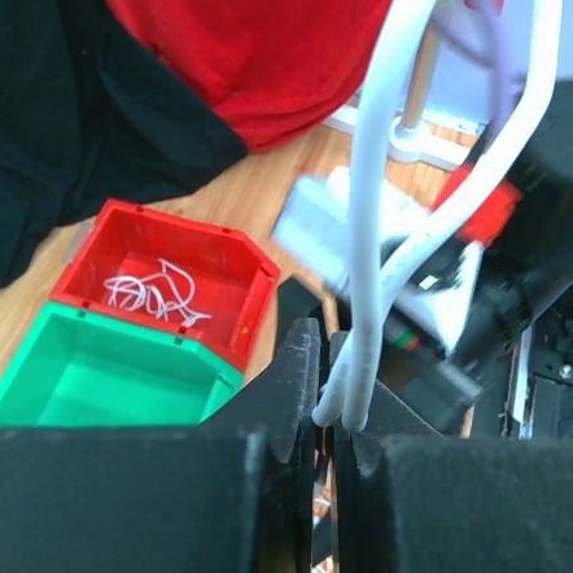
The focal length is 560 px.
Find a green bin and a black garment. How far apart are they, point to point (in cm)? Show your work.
Green bin: at (101, 372), depth ≈ 53.3 cm
Black garment: at (68, 125), depth ≈ 58.1 cm
Offset in the image plane ≈ 25.5 cm
Depth offset = 58.1 - 53.3 = 4.8 cm
Distance = √(offset in the image plane² + depth offset²) = √(25.5² + 4.8²) = 25.9 cm
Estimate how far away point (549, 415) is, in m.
0.56
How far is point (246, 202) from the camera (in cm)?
66.4
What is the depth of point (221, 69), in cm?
67.0
